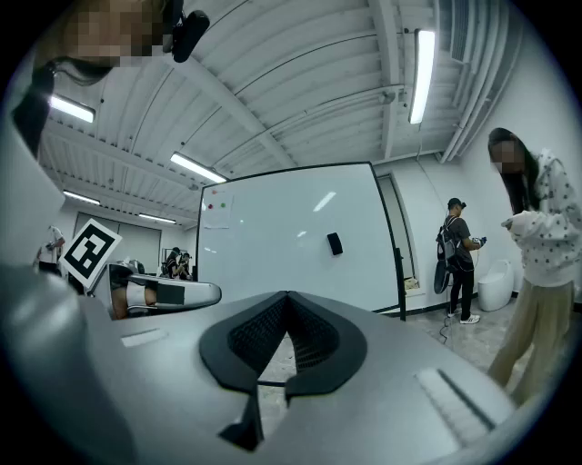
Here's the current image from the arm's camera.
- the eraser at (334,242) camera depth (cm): 63.4
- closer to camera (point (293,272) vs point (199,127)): point (293,272)
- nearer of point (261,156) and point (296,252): point (296,252)
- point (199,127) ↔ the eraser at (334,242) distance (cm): 198.7
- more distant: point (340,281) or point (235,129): point (235,129)
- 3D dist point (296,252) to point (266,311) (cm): 57.2
